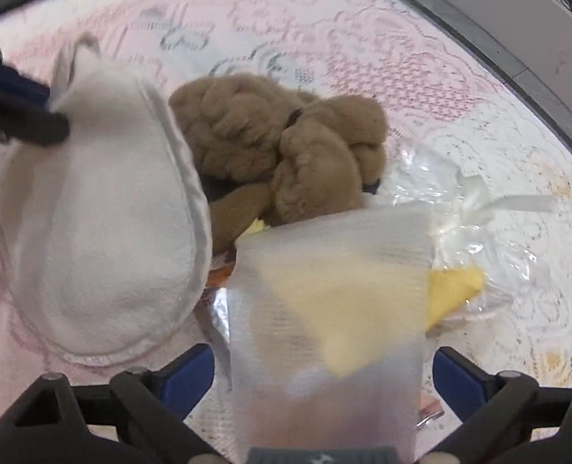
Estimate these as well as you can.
[INFO] distance from camera to the spot at pixel (156, 27): 0.311 meters.
[INFO] camera depth of the spot at pixel (164, 422): 0.066 meters.
[INFO] the spot at pixel (516, 79) or the frosted translucent bag at (331, 302) nearer camera: The frosted translucent bag at (331, 302).
[INFO] the spot at pixel (94, 9) depth value: 0.315 meters.
[INFO] the spot at pixel (521, 225) z-depth: 0.276 meters.
[INFO] the spot at pixel (364, 420) camera distance: 0.116 meters.
[INFO] Euclidean the spot at pixel (297, 131)–the frosted translucent bag at (331, 302): 0.099 meters.
[INFO] the spot at pixel (297, 131) distance from viewpoint: 0.193 meters.
